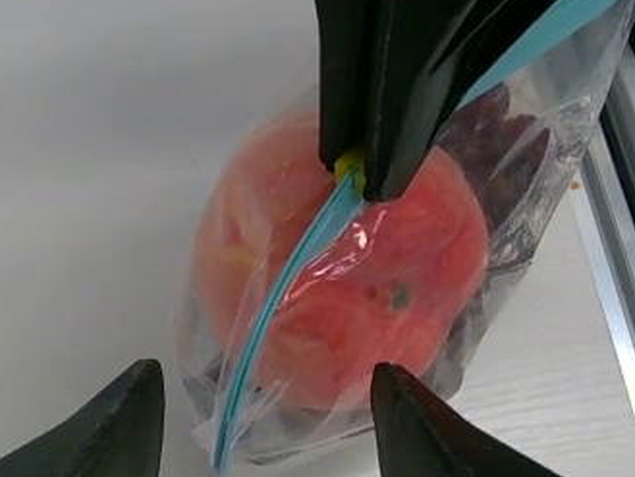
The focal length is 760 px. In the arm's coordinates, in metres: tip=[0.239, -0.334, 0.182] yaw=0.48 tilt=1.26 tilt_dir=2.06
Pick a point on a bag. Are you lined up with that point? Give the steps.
Bag: at (317, 286)
Spot straight below the gripper: (280, 437)
Offset right in the picture ≈ 0.009 m
Offset up in the picture ≈ 0.029 m
Picture right, in the arm's axes = (cos(yaw), sin(yaw)) = (cos(0.48), sin(0.48)) = (0.887, 0.462)
Picture up, in the arm's axes = (-sin(yaw), cos(yaw)) = (-0.462, 0.887)
Move = offset right * picture right + offset up * picture up = 0.009 * (0.887, 0.462) + 0.029 * (-0.462, 0.887) = (-0.005, 0.030) m
Target = tip + move = (0.239, -0.334) + (-0.005, 0.030) = (0.234, -0.304) m
Distance to move = sqrt((-0.005)^2 + 0.030^2) = 0.030 m
Lined up (within 0.02 m)? 0.030 >= 0.02, so no
